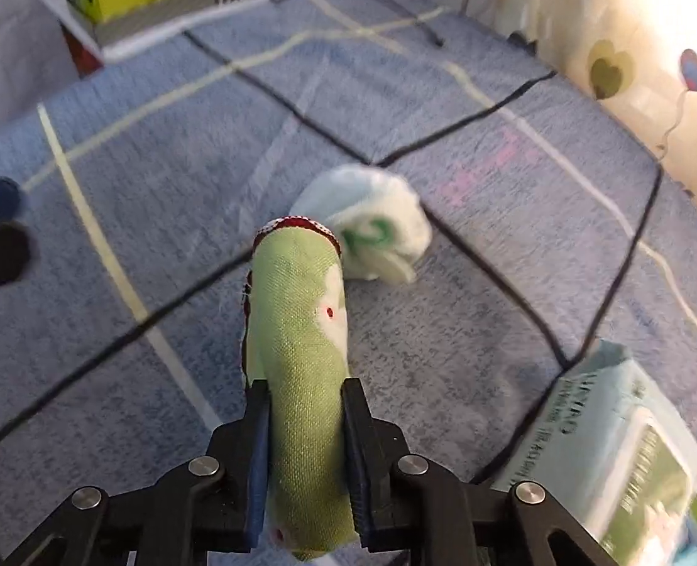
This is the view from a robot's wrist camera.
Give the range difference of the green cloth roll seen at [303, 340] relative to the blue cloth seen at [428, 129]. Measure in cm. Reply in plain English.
Estimated -15.0 cm.
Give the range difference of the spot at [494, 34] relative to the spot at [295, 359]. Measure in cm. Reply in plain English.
Estimated 26.7 cm.
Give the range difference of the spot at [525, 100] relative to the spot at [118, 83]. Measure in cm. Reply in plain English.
Estimated 4.6 cm.
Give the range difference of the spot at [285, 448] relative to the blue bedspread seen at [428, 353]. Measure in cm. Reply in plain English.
Estimated -9.3 cm.
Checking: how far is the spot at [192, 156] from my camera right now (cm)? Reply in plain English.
Around 22.7 cm.
